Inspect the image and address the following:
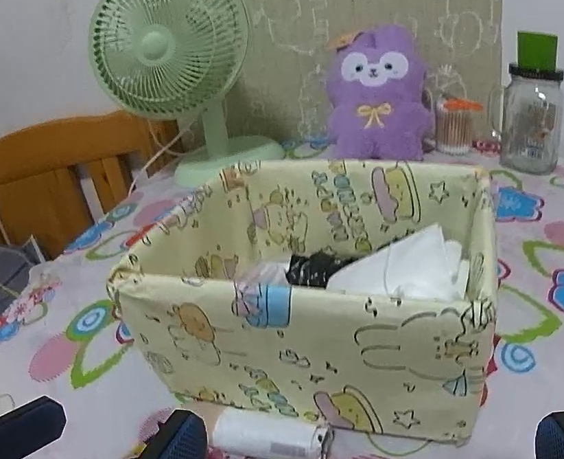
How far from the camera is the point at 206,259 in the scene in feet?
0.950

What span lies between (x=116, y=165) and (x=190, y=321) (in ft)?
2.303

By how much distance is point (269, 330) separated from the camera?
182 millimetres

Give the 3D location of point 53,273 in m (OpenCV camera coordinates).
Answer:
(-0.278, 0.041, 0.455)

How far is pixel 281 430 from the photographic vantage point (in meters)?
0.198

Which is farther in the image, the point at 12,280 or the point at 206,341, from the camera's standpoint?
the point at 12,280

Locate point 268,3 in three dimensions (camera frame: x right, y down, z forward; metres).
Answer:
(-0.038, -0.363, 0.612)

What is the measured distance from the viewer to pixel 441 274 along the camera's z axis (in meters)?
0.178

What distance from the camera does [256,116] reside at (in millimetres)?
711

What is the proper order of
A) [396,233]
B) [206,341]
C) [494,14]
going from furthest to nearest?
[494,14]
[396,233]
[206,341]

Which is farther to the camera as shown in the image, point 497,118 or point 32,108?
point 32,108

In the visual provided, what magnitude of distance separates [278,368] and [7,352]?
12.20 inches

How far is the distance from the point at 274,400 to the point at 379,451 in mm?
62

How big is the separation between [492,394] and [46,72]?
978 mm

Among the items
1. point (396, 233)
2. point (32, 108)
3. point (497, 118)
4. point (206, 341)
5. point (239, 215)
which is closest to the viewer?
point (206, 341)

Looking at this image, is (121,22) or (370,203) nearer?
(370,203)

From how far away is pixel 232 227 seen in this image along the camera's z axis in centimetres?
32.5

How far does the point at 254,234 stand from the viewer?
345mm

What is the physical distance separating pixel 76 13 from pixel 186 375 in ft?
2.616

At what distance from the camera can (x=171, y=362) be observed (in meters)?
0.228

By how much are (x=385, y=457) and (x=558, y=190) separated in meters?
0.395

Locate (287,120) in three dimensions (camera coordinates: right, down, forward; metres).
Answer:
(0.004, -0.183, 0.698)

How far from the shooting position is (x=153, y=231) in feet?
0.821
